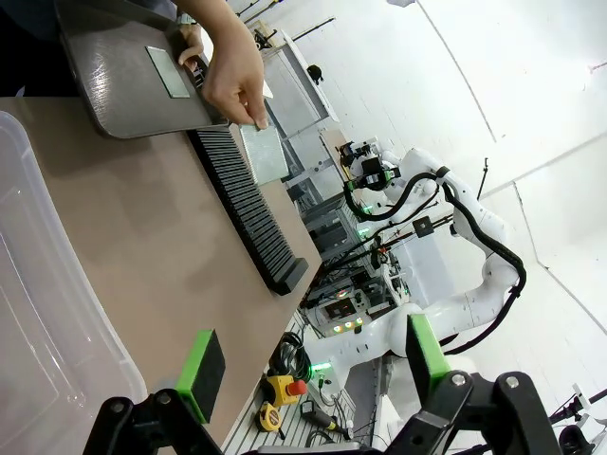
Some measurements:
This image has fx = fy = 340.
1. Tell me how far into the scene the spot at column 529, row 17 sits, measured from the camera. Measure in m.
3.011
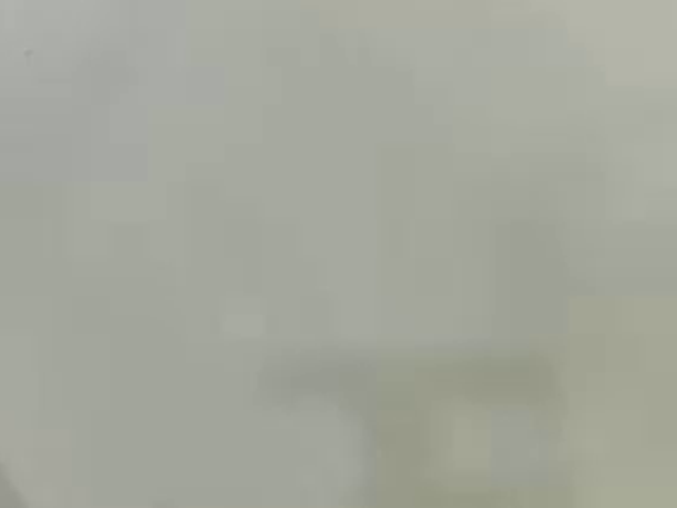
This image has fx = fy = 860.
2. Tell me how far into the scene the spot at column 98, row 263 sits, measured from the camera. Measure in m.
0.264
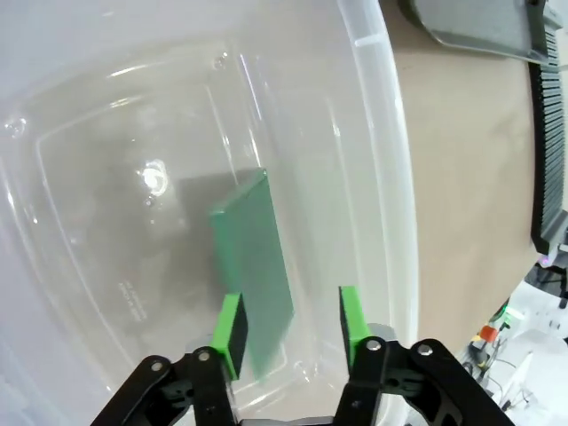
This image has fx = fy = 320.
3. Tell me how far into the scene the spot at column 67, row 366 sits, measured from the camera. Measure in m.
0.172
